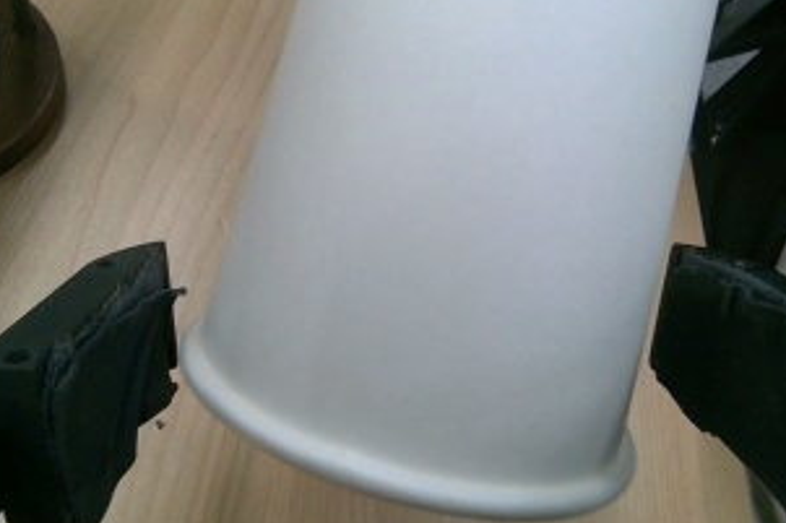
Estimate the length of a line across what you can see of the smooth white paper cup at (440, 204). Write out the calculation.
True size ≈ 6.2 cm
Edge pixels: (253, 171), (665, 245)
Size in the image = √((665 - 253)² + (245 - 171)²) = 419 px
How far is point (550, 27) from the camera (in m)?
0.070
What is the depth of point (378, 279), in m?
0.074
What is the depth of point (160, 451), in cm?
16.2
